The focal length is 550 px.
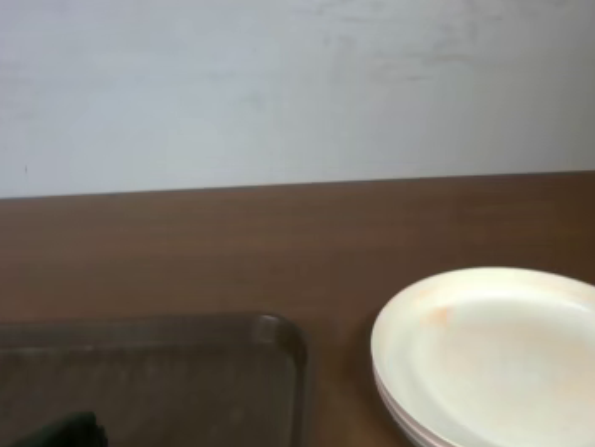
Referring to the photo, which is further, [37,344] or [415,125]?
[415,125]

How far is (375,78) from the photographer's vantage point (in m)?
0.576

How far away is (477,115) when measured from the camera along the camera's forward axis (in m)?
0.586

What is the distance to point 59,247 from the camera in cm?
54.5

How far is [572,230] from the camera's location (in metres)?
0.488

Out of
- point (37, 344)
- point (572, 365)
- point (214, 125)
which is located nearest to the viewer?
point (572, 365)

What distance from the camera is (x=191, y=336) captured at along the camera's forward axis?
39.4cm

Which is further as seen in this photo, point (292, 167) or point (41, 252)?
point (292, 167)

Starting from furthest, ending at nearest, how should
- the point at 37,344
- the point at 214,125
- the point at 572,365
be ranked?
1. the point at 214,125
2. the point at 37,344
3. the point at 572,365

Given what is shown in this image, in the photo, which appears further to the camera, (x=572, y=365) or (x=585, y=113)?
(x=585, y=113)

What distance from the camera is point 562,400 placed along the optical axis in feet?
1.002

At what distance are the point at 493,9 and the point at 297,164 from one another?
26.1 cm

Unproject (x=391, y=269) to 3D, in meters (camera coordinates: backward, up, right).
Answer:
(-0.457, -0.039, 0.081)

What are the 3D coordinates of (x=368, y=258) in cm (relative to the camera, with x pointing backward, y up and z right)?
(-47.5, -3.1, 6.3)

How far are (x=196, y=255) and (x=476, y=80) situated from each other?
34.0cm

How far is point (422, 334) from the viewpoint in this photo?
361 mm

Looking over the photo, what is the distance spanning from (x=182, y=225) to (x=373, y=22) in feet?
0.914

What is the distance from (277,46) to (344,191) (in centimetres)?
16.7

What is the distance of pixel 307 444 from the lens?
0.966ft

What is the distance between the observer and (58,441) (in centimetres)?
8.6

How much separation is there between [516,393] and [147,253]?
1.133ft

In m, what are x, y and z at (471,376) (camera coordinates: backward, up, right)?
(-0.330, -0.096, 0.109)
